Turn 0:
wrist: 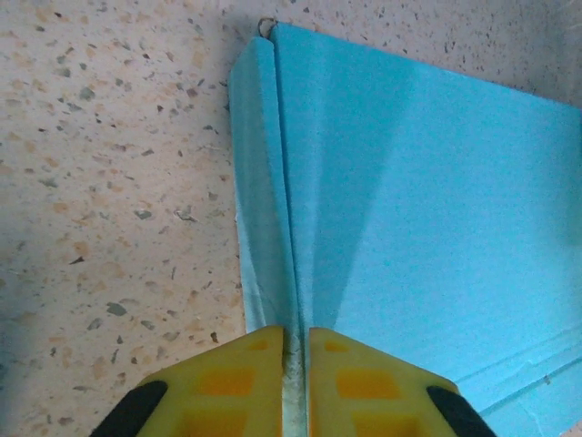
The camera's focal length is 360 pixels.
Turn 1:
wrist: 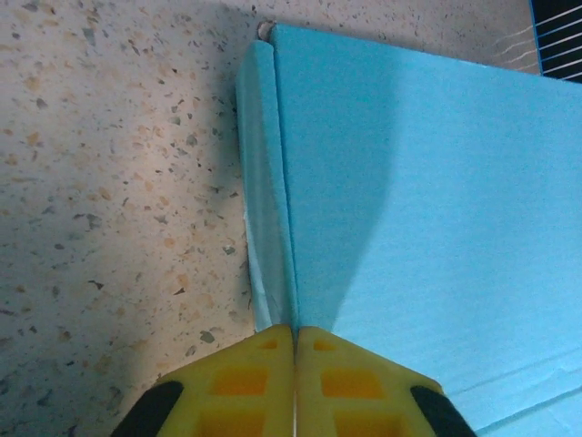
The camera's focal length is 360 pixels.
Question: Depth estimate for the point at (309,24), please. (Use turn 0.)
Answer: I'd estimate 0.137 m.

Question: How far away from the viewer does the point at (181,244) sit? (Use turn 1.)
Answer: About 0.100 m.

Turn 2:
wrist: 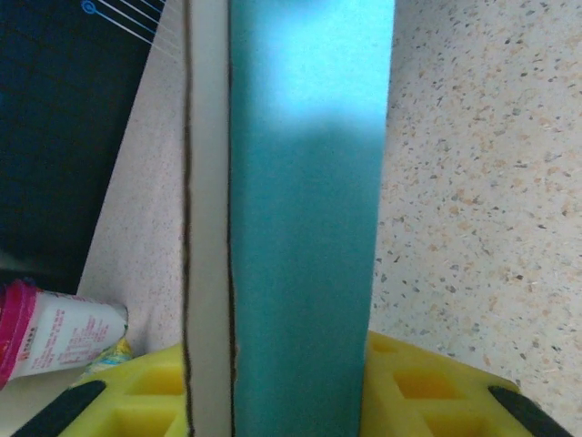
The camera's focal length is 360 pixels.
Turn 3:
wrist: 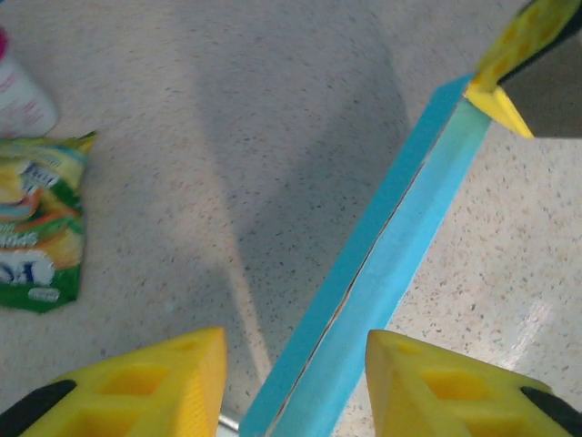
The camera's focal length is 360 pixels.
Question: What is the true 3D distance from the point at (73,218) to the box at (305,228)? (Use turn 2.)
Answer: It comes to 0.581 m.

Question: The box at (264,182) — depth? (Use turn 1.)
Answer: The camera is 0.107 m from the box at (264,182).

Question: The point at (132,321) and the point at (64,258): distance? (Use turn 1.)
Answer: Straight line: 0.022 m.

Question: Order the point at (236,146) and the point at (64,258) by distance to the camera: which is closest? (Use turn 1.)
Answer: the point at (64,258)

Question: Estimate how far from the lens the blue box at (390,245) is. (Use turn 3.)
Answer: It's roughly 0.168 m from the lens.

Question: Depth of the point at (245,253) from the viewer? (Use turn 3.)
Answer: 0.306 m, roughly.

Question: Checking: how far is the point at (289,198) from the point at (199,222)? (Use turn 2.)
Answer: Looks like 0.014 m.

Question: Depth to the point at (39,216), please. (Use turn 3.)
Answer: Around 0.296 m.

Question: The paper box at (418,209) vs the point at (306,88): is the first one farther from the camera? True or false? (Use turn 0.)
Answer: True.

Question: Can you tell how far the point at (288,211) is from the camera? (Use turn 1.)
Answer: 0.108 m from the camera.

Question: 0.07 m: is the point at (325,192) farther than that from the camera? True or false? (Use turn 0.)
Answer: True.

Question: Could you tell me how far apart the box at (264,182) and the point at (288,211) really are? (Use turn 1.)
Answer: ~0.011 m

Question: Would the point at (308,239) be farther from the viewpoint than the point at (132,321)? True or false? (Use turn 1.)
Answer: True.

